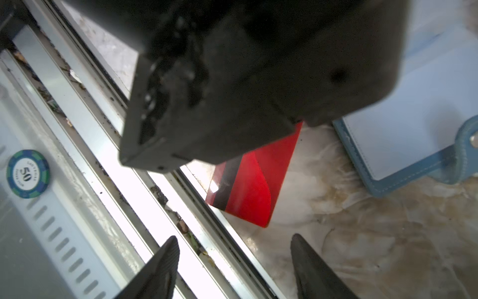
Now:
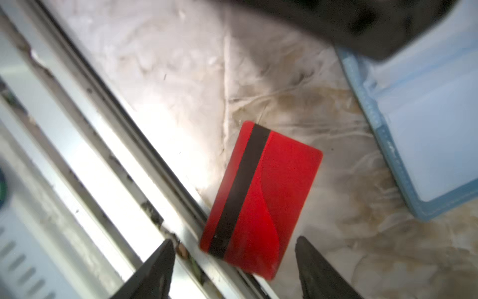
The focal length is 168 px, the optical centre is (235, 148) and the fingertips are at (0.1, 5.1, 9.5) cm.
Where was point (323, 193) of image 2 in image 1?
[295, 176]
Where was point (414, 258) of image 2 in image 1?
[374, 231]
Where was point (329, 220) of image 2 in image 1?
[301, 198]
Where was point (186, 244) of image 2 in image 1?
[186, 221]
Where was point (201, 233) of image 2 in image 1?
[198, 213]
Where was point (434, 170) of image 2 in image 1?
[383, 155]
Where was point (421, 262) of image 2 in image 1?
[380, 234]
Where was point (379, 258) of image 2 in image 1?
[344, 231]
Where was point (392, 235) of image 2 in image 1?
[354, 211]
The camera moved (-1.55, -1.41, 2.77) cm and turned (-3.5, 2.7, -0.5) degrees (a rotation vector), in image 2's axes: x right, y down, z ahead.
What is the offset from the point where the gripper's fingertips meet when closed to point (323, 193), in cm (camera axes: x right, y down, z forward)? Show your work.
Same point in image 1: (295, 176)
Lens distortion: small
With the camera's turn undone = (295, 176) rotated by (3.5, -2.7, 0.5) degrees = (286, 166)
Shift in x = 286 - 323 = -37 px
Pixels from centre = 286 - 235 = 51 px
Depth = (focal length * move right - pixels from centre * move ahead) / shift = (168 * (-1.55) - 51 * 2.77) / (-37) = (-260.4 - 141.27) / (-37) = -401.67 / (-37) = 10.9 cm
Right of the camera ≈ 5.7 cm
Down from the camera ≈ 2.7 cm
From the fingertips = (right, down, depth) - fingertips = (5.7, 2.7, 10.9) - (0.1, 5.1, 9.5) = (5.6, -2.4, 1.4) cm
Between the fingers? no
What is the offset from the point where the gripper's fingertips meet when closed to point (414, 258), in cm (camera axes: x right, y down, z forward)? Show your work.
Same point in image 1: (374, 231)
Lens distortion: small
With the camera's turn undone = (374, 231) rotated by (3.5, -2.7, 0.5) degrees = (357, 217)
Shift in x = 357 - 414 = -57 px
Pixels from centre = 357 - 235 = 122 px
Depth = (focal length * move right - pixels from centre * move ahead) / shift = (168 * (-1.55) - 122 * 2.77) / (-57) = (-260.4 - 337.94) / (-57) = -598.34 / (-57) = 10.5 cm
Right of the camera ≈ 11.3 cm
Down from the camera ≈ 6.4 cm
From the fingertips = (right, down, depth) - fingertips = (11.3, 6.4, 10.5) - (0.1, 5.1, 9.5) = (11.2, 1.3, 1.0) cm
Between the fingers? no
